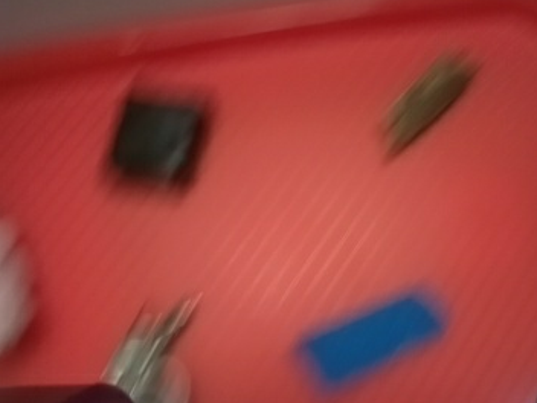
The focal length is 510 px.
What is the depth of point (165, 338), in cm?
24.5
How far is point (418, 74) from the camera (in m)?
0.279
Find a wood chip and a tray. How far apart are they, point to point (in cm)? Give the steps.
Wood chip: at (427, 99), depth: about 27.0 cm
Tray: at (504, 245), depth: about 26.6 cm
Difference in the image plane: about 8.7 cm
Depth difference = 27.0 - 26.6 = 0.4 cm
Distance = sqrt(difference in the image plane^2 + depth difference^2) = sqrt(8.7^2 + 0.4^2) = 8.7 cm
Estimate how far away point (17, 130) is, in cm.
26.3
